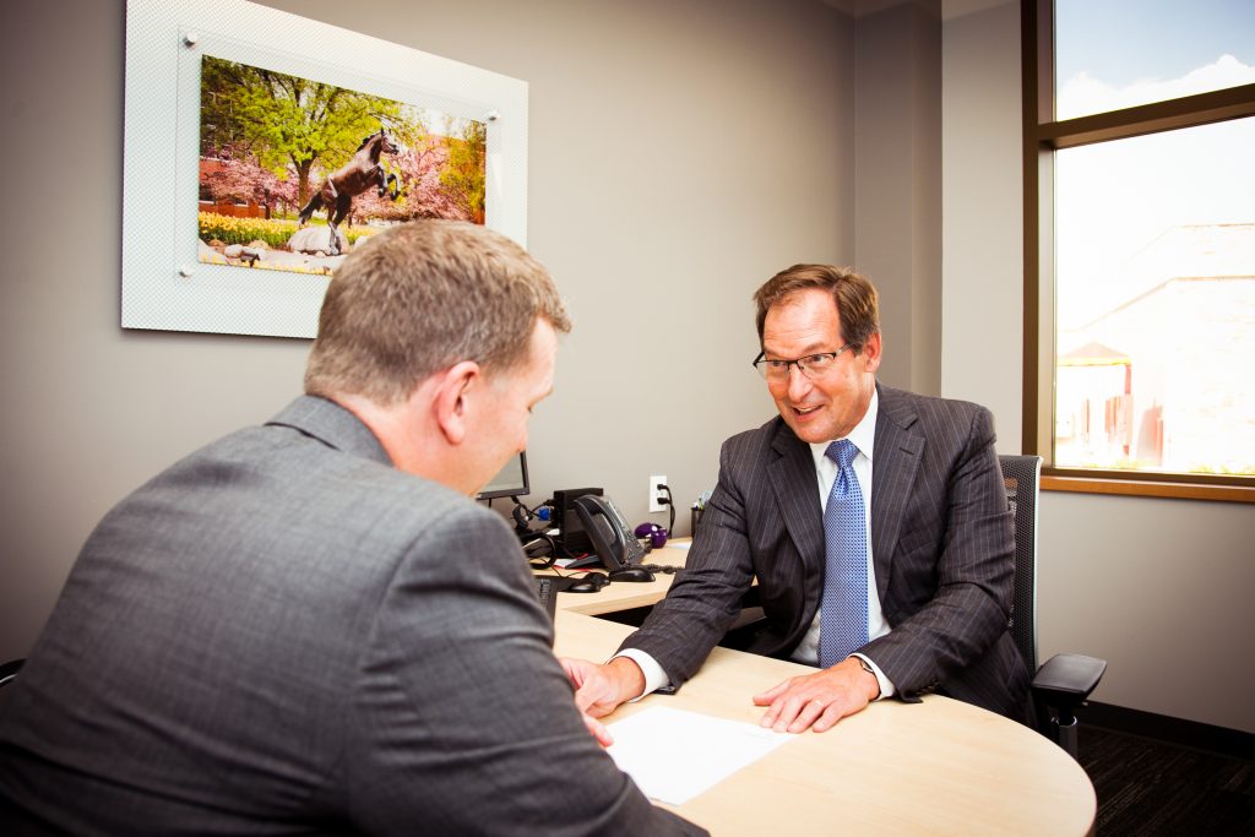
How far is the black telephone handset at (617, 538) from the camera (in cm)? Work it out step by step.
Endpoints: (580, 497), (642, 581)
Actual size ≈ 30.4 cm
Apparent size = √((642 - 580)² + (581 - 497)²) = 104 px
Focal length ≈ 890 px
Distance from the camera = focal length × actual size / apparent size = 890 × 30.4 / 104 = 260.2 cm
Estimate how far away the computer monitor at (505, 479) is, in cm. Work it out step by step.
Endpoints: (478, 492), (530, 491)
Actual size ≈ 15.5 cm
Apparent size = √((530 - 478)² + (492 - 491)²) = 52 px
Distance from the camera = focal length × actual size / apparent size = 890 × 15.5 / 52 = 265.3 cm
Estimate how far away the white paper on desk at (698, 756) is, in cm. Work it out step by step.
Endpoints: (607, 725), (763, 757)
Actual size ≈ 21.5 cm
Apparent size = √((763 - 607)² + (757 - 725)²) = 159 px
Distance from the camera = focal length × actual size / apparent size = 890 × 21.5 / 159 = 120.3 cm
